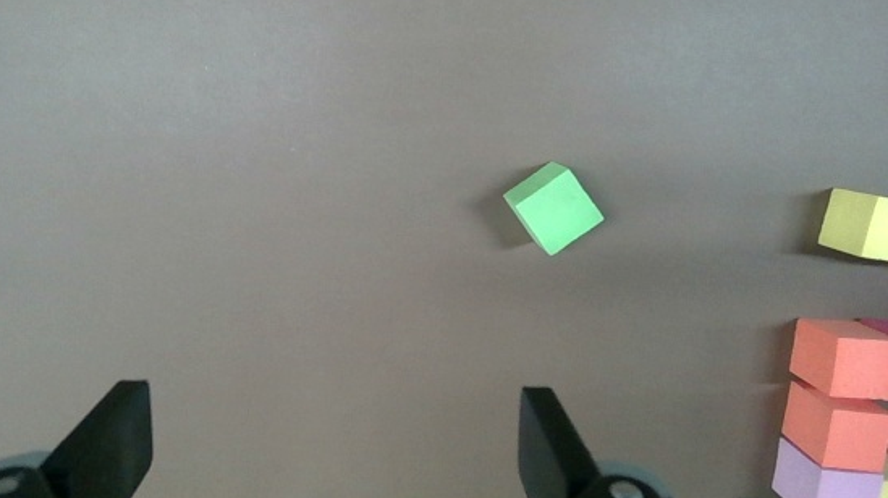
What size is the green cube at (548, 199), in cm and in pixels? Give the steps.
Physical span ≈ 7.1 cm
Edges: (532, 176), (575, 238)
Span in pixels = √((575 − 532)² + (238 − 176)²) = 75 px
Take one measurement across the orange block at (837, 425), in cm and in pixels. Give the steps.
Physical span ≈ 6.9 cm
Edges: (826, 468), (844, 399)
Span in pixels = √((844 − 826)² + (468 − 399)²) = 71 px
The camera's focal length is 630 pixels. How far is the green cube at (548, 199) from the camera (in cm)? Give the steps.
Distance from the camera = focal length × physical span / span in pixels = 630 × 7.1 / 75 = 59.6 cm
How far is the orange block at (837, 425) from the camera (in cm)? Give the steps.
Distance from the camera = focal length × physical span / span in pixels = 630 × 6.9 / 71 = 61.2 cm
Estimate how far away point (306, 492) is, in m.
0.680
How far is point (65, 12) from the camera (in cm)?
62.6
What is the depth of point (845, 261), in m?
0.642
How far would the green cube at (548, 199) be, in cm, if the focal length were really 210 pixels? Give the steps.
Distance from the camera = focal length × physical span / span in pixels = 210 × 7.1 / 75 = 19.9 cm
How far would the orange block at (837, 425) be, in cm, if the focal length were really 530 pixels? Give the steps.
Distance from the camera = focal length × physical span / span in pixels = 530 × 6.9 / 71 = 51.5 cm
